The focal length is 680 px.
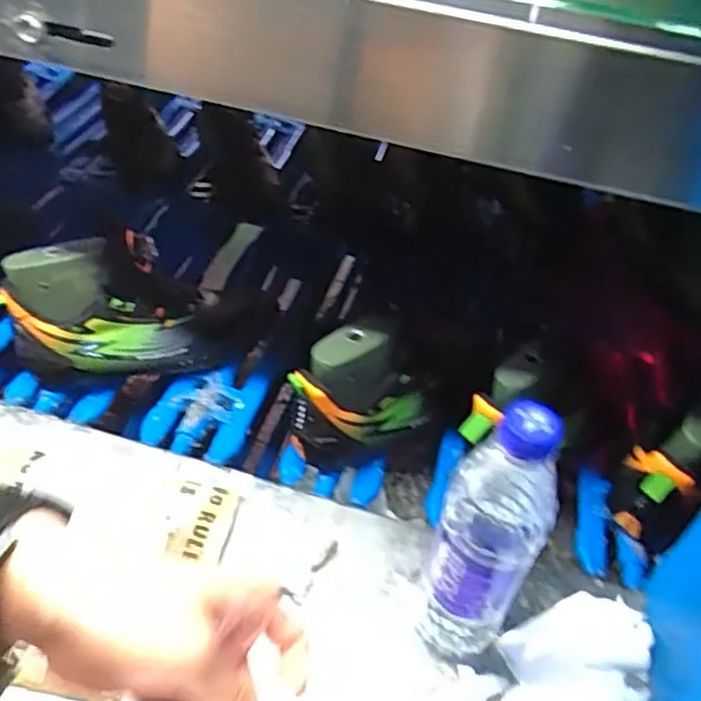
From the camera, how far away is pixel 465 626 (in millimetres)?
501

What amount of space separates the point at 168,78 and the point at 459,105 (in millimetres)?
179

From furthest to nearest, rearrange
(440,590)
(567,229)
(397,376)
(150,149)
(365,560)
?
1. (150,149)
2. (567,229)
3. (397,376)
4. (365,560)
5. (440,590)

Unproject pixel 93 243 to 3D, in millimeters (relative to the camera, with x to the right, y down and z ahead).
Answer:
(-239, -99, 633)

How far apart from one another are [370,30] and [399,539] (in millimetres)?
384

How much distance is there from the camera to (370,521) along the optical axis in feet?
1.89

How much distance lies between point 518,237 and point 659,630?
51.7cm

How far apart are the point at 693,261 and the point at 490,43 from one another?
1.699 ft

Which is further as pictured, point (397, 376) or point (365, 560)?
point (397, 376)

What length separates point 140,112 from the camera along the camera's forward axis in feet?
2.96

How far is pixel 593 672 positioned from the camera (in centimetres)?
49.3

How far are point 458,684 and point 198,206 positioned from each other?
72.0 centimetres

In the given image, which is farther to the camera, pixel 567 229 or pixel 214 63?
pixel 567 229

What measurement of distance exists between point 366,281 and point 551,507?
0.60 meters

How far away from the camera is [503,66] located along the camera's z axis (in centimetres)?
36.2

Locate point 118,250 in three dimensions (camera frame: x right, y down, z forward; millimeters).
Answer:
(-218, -94, 640)

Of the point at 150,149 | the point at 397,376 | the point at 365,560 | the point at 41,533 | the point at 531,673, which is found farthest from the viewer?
the point at 150,149

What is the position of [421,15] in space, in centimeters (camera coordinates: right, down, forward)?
(3.7, -17.5, 35.6)

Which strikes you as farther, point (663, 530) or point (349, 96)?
point (663, 530)

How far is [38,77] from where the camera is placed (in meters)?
1.17

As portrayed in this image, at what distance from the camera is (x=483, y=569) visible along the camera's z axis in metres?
0.41

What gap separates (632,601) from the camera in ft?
1.82

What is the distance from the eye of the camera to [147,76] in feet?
1.39
